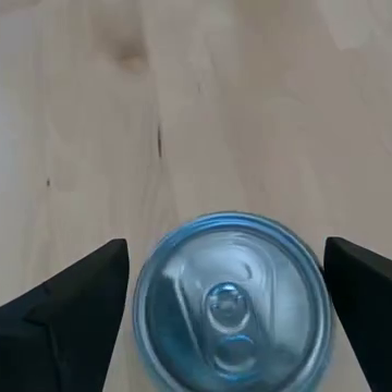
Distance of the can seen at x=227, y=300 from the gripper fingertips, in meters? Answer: That's about 0.013 meters.
